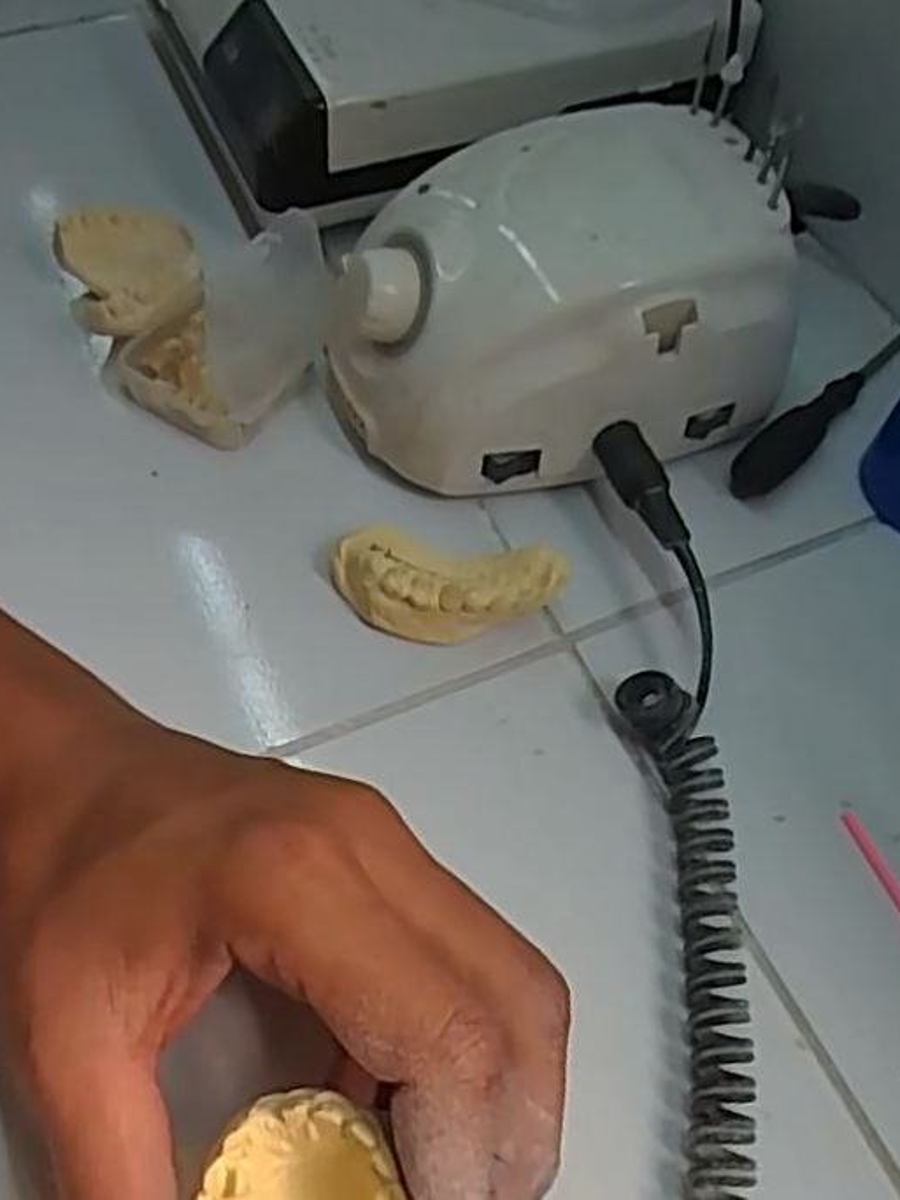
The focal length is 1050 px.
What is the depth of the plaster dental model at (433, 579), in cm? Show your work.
Edge pixels: (330, 556), (564, 584)
Actual size ≈ 7.4 cm
Size in pixels = sqrt((564 - 330)^2 + (584 - 556)^2) = 236 px
Distance = focal length * actual size / size in pixels = 1050 * 7.4 / 236 = 32.9 cm
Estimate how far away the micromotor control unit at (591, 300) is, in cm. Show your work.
Edge pixels: (326, 350), (793, 350)
Actual size ≈ 15.6 cm
Size in pixels = 793 - 326 = 467 px
Distance = focal length * actual size / size in pixels = 1050 * 15.6 / 467 = 35.1 cm
